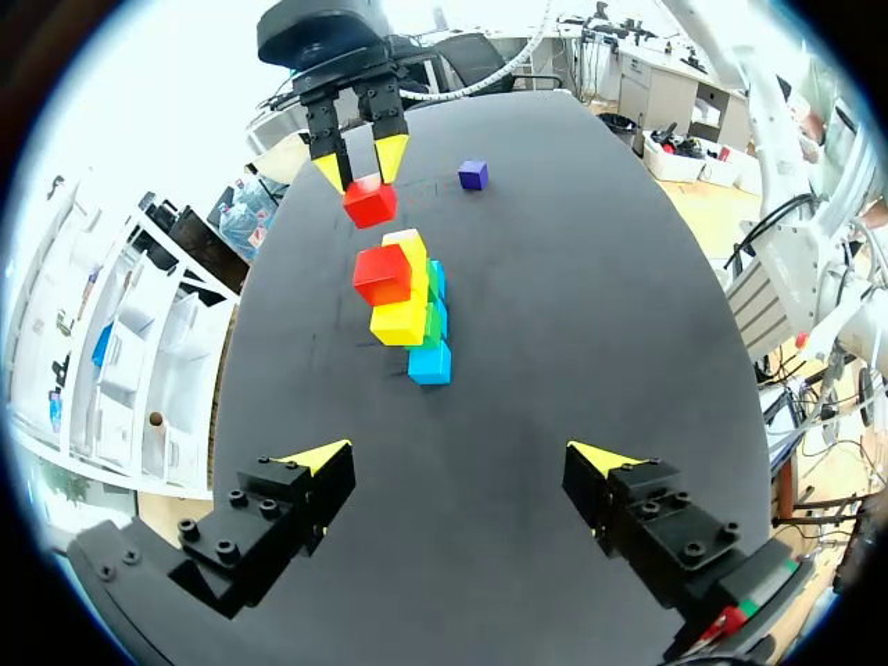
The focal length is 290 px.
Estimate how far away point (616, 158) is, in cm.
35.7
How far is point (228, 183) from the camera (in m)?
1.590
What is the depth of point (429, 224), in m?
0.356
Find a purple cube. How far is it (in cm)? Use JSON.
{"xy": [473, 172], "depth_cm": 34.2}
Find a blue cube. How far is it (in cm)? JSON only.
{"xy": [430, 364], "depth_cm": 24.1}
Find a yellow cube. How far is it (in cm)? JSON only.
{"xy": [396, 322], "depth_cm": 19.5}
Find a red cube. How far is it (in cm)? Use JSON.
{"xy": [380, 280], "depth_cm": 17.8}
